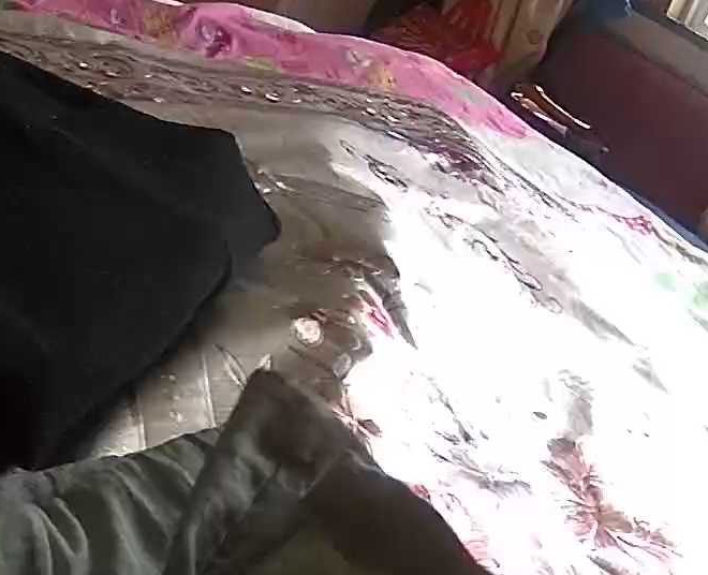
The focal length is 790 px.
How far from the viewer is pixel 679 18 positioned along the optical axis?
2331 mm

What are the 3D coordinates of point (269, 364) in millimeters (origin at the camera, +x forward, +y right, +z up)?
(339, -36, -33)

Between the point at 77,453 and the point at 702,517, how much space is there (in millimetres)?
385

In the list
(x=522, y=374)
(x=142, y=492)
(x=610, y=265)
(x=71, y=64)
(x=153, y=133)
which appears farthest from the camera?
(x=610, y=265)

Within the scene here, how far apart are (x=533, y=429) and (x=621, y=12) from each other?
2.245 m

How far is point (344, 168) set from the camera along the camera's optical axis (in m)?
0.588

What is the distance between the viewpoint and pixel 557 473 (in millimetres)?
409

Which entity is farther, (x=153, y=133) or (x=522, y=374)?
(x=522, y=374)

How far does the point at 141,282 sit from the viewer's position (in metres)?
0.303

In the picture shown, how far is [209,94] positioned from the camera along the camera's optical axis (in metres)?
0.721

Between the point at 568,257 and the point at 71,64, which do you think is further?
the point at 568,257

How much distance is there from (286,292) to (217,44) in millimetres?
642

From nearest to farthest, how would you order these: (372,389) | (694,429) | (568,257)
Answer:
(372,389)
(694,429)
(568,257)

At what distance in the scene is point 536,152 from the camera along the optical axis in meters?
1.239

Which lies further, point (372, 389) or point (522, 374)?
point (522, 374)

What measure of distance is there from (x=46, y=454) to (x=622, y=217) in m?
1.052

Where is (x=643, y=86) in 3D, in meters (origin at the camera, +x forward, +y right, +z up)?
(2.228, 0.879, 0.608)

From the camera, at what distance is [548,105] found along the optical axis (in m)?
2.064

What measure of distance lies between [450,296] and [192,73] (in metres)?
0.405

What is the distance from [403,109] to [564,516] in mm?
705

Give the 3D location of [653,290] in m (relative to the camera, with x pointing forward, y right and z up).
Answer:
(0.844, 0.335, 0.006)

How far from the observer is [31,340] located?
0.235 meters

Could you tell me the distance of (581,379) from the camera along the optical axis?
0.529 meters
